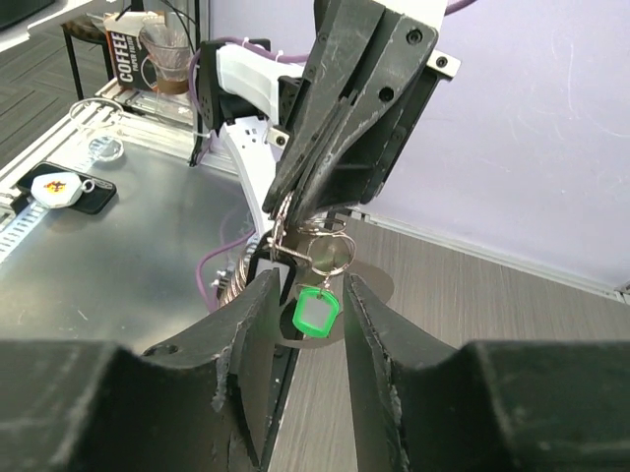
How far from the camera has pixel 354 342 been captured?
0.10 metres

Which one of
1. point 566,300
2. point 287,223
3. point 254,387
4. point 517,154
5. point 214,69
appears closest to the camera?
point 254,387

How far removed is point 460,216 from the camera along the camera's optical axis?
841 mm

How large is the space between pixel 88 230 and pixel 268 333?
2.139 ft

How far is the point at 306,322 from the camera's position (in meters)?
0.15

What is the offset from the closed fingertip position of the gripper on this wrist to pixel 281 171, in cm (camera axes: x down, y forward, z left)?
(-4.6, 2.1, 1.3)

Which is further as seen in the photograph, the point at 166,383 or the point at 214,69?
the point at 214,69

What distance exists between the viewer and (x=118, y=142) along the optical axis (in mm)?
775

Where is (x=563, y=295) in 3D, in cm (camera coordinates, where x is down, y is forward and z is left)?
(12.4, 78.7, -50.9)

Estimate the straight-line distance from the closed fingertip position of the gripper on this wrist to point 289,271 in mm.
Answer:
20

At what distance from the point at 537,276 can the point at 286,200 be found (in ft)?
2.65

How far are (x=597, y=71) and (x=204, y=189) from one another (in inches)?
27.11

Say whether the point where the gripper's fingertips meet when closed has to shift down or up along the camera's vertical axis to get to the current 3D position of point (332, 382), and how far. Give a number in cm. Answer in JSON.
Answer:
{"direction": "down", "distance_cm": 20.2}

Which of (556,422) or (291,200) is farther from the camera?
(291,200)

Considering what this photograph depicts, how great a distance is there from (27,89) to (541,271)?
2.49 m

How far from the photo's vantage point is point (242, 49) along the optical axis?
468 millimetres

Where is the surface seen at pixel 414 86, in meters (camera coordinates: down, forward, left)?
(-0.082, 0.211, -0.054)

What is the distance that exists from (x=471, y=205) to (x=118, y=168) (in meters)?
0.72

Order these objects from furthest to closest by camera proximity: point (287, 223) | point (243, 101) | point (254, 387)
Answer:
point (243, 101)
point (287, 223)
point (254, 387)

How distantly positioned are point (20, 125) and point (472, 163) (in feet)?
6.87

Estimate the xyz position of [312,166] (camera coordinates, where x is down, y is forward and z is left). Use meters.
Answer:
(-0.031, 0.172, 0.002)

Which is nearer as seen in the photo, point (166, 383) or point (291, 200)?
point (166, 383)

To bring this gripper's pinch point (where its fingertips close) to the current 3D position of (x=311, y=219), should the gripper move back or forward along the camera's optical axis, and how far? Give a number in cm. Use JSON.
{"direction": "forward", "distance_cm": 2.8}

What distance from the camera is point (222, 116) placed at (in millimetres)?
538

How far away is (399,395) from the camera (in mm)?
53

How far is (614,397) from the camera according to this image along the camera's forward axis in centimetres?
3.2

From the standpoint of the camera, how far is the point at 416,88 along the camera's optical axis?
0.722 ft
